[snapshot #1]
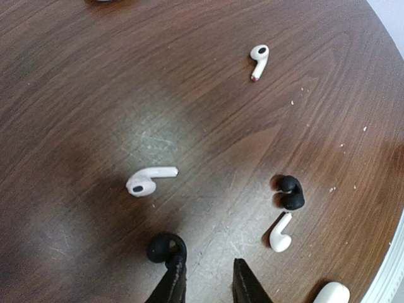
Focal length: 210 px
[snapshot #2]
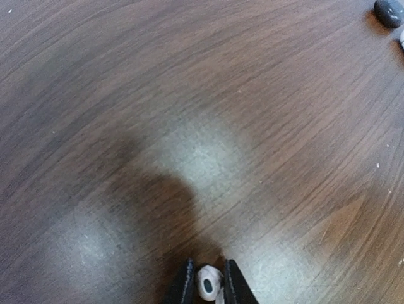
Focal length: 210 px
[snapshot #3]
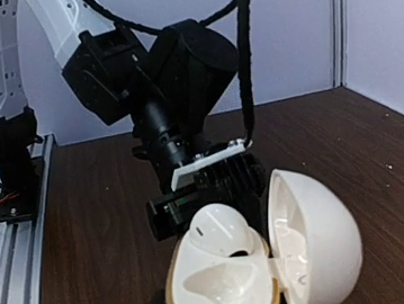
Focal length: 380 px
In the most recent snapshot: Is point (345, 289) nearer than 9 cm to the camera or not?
yes

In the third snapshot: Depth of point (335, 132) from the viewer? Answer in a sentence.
It's 68.7 cm away.

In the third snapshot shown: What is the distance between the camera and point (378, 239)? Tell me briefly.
42.4 cm or so.

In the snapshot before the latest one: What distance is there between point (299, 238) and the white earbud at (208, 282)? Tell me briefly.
Around 5.4 cm.

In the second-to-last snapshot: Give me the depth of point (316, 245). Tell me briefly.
About 10.5 cm.

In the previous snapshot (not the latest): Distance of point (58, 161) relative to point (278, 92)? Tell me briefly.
12.9 cm

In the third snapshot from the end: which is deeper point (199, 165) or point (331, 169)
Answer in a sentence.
Point (331, 169) is the more distant one.

